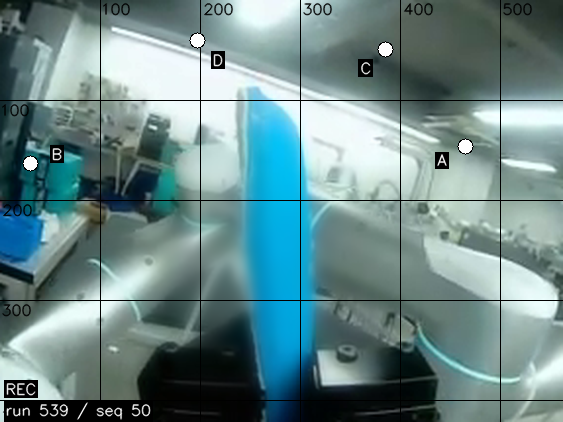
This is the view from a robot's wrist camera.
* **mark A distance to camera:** 4.3m.
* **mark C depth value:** 3.3m.
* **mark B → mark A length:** 4.2m.
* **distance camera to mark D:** 3.6m.
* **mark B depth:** 1.5m.
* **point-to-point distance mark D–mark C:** 1.8m.
